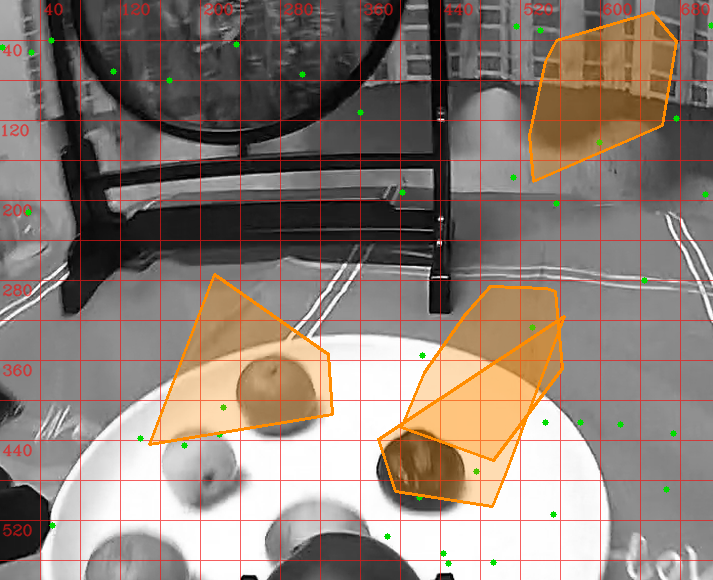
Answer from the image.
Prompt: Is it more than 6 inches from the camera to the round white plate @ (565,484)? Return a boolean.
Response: True

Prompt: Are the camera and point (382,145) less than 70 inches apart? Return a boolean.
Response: True

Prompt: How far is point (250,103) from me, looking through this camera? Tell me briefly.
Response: It's 20.5 inches away.

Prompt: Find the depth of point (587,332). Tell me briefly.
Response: I'd estimate 16.4 inches.

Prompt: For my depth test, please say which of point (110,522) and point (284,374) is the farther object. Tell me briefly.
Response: It would be point (284,374).

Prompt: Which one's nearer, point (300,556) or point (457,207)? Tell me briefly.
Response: It's point (300,556).

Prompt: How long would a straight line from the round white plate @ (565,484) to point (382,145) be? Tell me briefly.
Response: approx 37.5 inches

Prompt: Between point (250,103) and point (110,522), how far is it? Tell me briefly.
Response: Roughly 14.4 inches.

